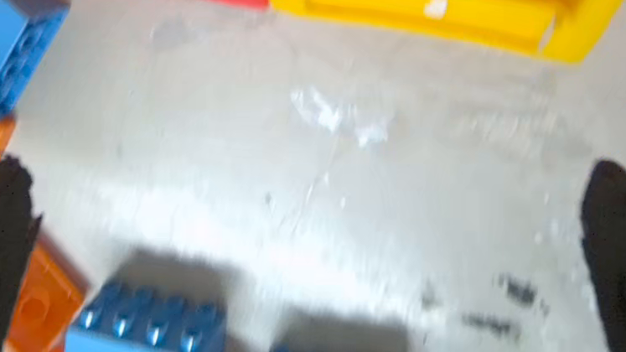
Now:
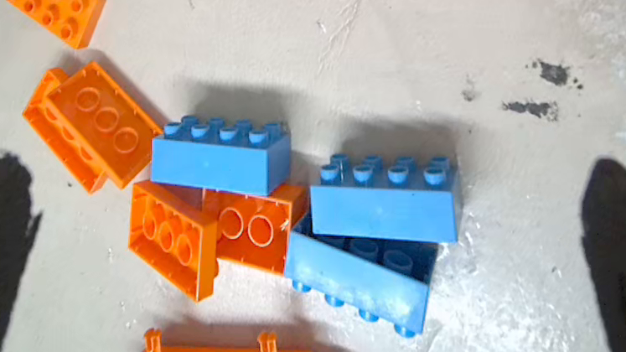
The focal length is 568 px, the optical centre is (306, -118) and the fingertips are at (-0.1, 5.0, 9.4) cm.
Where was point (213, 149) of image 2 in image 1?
out of view
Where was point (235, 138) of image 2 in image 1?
[165, 341]
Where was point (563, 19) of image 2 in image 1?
[537, 236]
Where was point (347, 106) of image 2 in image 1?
[292, 293]
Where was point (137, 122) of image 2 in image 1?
[47, 284]
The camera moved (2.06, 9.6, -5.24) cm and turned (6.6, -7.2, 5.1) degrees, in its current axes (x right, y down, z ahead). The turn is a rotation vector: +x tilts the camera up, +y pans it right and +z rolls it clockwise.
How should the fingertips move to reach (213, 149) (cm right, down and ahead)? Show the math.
In image 1: out of view, so can't triangulate
Depth by eye ≈ 27.5 cm
Right of the camera ≈ -4.5 cm
Down from the camera ≈ 12.1 cm
From the fingertips = (right, down, depth) − fingertips = (-4.5, 12.1, 27.5) − (-0.1, 5.0, 9.4) = (-4.4, 7.1, 18.1) cm
Is that point where the fingertips would close? no
